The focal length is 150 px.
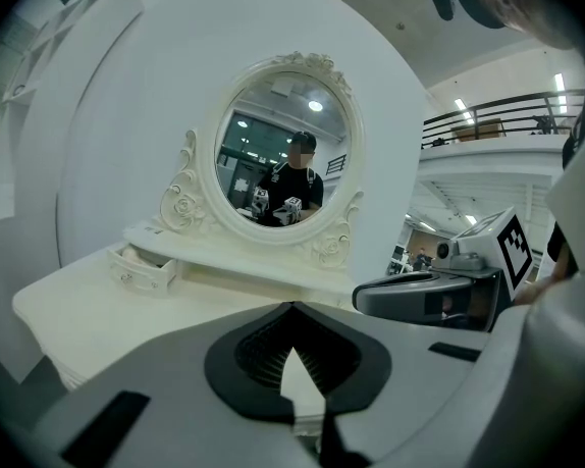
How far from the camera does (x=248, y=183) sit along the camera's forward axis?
48.1cm

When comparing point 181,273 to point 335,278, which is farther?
point 335,278

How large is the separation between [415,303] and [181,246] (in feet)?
1.590

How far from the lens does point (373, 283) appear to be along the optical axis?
0.438 feet

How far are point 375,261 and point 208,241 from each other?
27.16 inches

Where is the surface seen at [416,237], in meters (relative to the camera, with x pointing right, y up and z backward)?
(3.108, -0.089, -3.290)

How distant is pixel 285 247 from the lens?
0.512 meters

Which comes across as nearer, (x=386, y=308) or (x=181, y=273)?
(x=386, y=308)

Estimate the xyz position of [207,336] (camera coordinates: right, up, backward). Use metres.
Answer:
(-0.041, -0.051, -0.061)

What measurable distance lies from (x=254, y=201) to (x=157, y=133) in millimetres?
409

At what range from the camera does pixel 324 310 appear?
0.311 feet

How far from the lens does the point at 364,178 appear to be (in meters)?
0.530

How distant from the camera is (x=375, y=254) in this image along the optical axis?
647 mm

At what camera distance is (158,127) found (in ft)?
1.113

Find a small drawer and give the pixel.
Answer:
(145, 271)

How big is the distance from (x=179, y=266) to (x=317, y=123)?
642 mm

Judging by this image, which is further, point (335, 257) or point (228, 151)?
point (335, 257)

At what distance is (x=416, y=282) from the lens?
111mm
